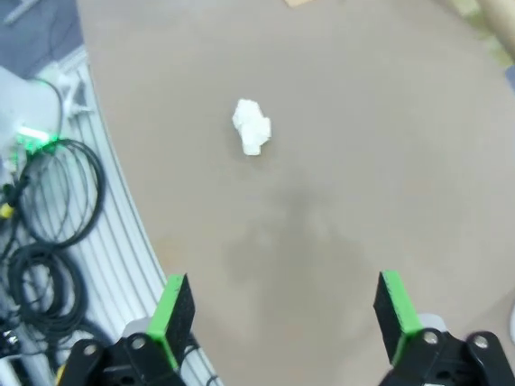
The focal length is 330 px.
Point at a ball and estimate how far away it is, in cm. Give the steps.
Location: (252, 126)
Opposite edges: (243, 99), (261, 148)
Size in pixels = √((261 − 243)² + (148 − 99)²) = 52 px
True size ≈ 6.9 cm
Depth = focal length × true size / size in pixels = 330 × 6.9 / 52 = 43.8 cm
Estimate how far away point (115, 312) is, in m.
0.534
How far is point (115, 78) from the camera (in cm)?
43.9
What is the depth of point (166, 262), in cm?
40.5
